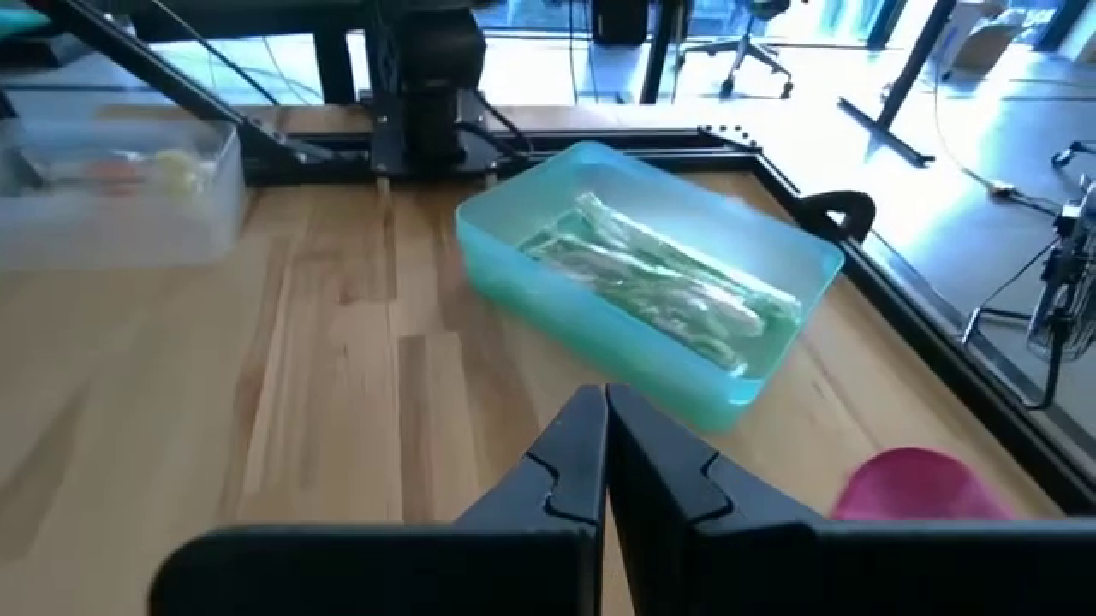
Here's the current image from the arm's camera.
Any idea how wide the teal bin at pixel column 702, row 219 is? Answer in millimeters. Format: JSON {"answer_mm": 263}
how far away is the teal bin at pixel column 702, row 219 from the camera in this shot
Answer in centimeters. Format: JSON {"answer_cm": 49.3}
